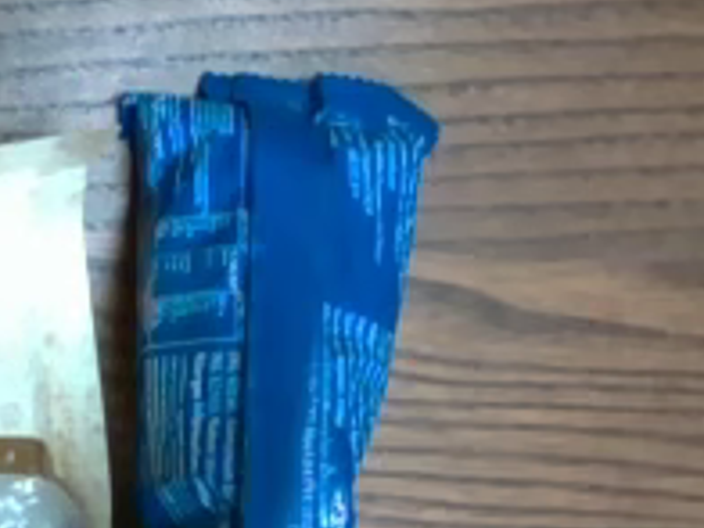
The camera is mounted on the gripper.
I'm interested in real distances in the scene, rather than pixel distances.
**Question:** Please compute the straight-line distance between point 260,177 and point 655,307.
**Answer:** 10.7 centimeters

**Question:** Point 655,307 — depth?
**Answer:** 27.2 centimeters

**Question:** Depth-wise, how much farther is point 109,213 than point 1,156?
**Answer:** 3.4 centimeters

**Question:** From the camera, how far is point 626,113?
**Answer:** 26.6 centimeters

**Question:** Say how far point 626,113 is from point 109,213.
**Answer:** 11.5 centimeters

